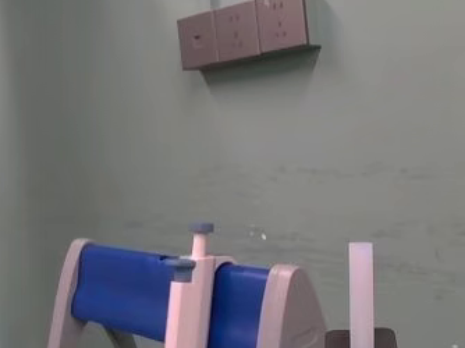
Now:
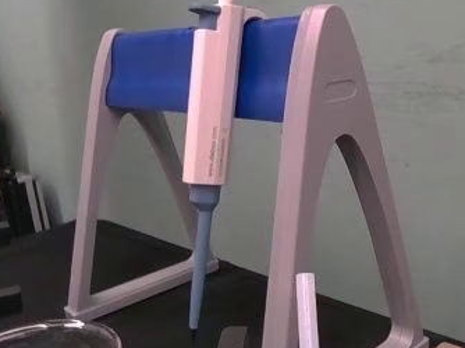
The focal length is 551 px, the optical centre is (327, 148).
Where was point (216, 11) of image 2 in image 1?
[191, 266]
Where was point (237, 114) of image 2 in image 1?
out of view
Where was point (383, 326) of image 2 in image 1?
out of view
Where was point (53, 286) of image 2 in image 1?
out of view
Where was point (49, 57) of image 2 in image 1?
out of view
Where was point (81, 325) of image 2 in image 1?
out of view
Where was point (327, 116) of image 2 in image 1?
out of view
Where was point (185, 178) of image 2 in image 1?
out of view
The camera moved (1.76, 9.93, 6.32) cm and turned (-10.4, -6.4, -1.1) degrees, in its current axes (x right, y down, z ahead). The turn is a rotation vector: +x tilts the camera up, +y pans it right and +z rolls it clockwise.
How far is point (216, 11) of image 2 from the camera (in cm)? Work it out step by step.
Match in image 1: (191, 266)
Lens distortion: small
Corrected for the turn = (191, 266) rotated by (10.4, 6.4, 1.1) degrees = (256, 161)
Shift in y = 161 - 11 = 150 px
Pixels from centre = 161 - 148 = 13 px
Depth = (focal length * move down - pixels from centre * move ahead) / shift = (551 * 9.93 - 13 * 6.32) / 150 = (5471.43 - 82.16) / 150 = 5389.27 / 150 = 35.9 cm
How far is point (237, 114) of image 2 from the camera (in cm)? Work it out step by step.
Match in image 1: out of view, so can't triangulate
Depth: about 38.0 cm
